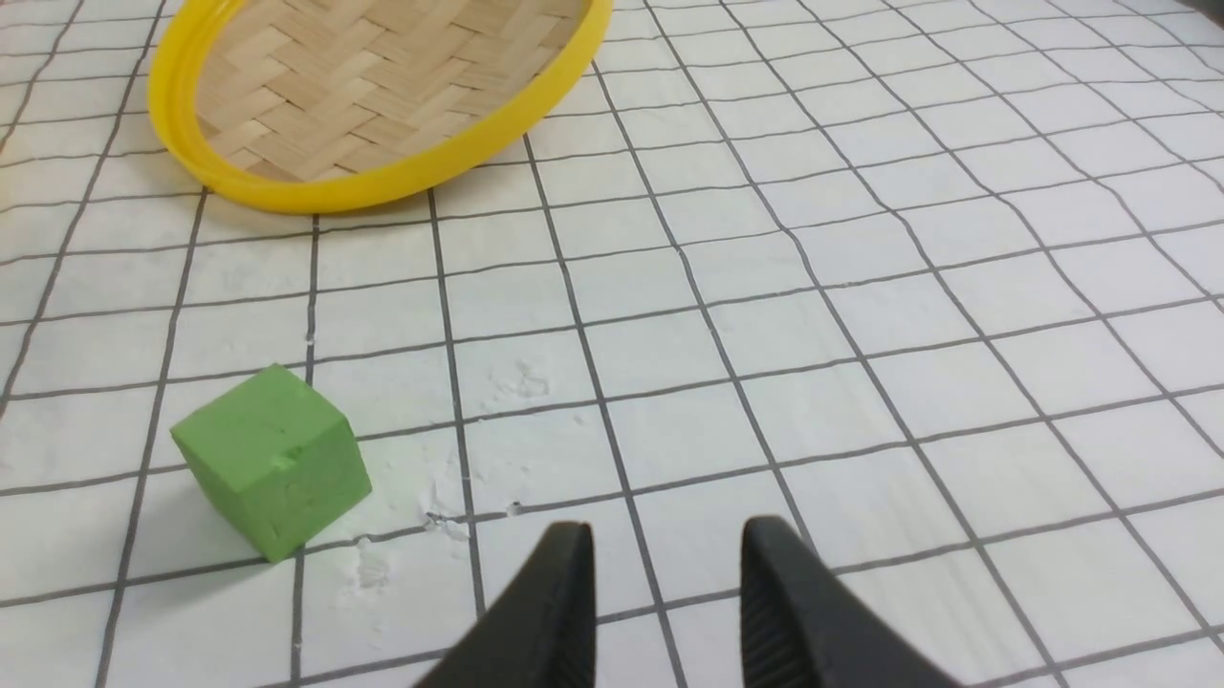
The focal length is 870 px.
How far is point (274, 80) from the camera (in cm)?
40.2
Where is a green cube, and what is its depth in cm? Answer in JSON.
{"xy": [265, 442], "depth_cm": 23.2}
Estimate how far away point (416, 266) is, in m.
0.347
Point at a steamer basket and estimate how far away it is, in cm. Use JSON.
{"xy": [333, 101], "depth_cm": 40.1}
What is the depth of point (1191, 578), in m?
0.246
